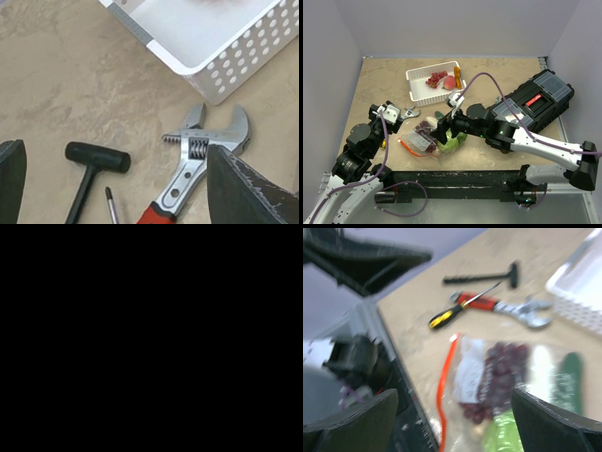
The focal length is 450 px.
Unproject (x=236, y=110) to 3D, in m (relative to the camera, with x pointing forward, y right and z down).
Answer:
(0.439, 0.085, -0.003)

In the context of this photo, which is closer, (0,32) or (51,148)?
(51,148)

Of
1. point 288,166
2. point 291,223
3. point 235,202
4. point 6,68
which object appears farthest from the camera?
point 6,68

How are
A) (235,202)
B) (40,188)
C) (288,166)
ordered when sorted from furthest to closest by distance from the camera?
1. (40,188)
2. (288,166)
3. (235,202)

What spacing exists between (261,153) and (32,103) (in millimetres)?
297

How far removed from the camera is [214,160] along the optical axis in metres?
0.132

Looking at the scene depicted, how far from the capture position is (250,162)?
0.425m

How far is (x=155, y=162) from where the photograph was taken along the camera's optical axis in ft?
1.522

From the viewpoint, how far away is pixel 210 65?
40.1 cm

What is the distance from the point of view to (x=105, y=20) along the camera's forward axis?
592 mm

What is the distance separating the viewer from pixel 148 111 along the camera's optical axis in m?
0.496

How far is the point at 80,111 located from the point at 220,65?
196mm

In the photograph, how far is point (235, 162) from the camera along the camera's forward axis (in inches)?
4.73

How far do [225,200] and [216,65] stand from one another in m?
0.301

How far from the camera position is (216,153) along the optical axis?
133 millimetres

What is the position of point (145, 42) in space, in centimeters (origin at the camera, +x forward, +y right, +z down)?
(42.9, -0.4, -6.8)

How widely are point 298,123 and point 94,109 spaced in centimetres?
22.9

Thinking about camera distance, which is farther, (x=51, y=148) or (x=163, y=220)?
(x=51, y=148)

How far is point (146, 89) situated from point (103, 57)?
0.275 ft

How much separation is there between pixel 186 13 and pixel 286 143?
20.5cm

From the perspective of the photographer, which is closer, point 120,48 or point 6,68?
point 120,48

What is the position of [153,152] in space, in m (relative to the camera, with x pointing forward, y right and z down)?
(0.470, 0.004, 0.041)

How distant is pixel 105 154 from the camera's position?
46.6 centimetres
